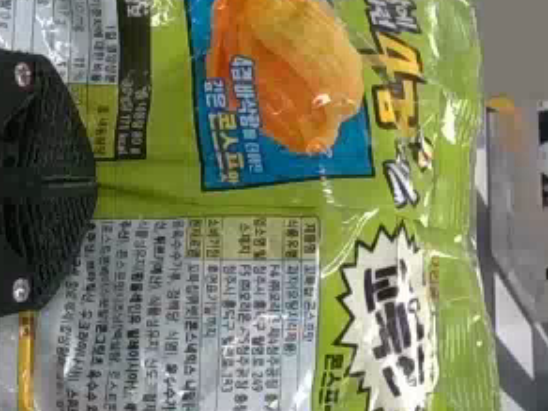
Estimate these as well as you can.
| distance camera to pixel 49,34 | 16.8 cm |
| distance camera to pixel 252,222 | 17.0 cm |
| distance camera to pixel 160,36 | 16.9 cm |
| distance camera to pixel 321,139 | 17.1 cm |
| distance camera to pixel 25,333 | 16.3 cm |
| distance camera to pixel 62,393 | 16.2 cm |
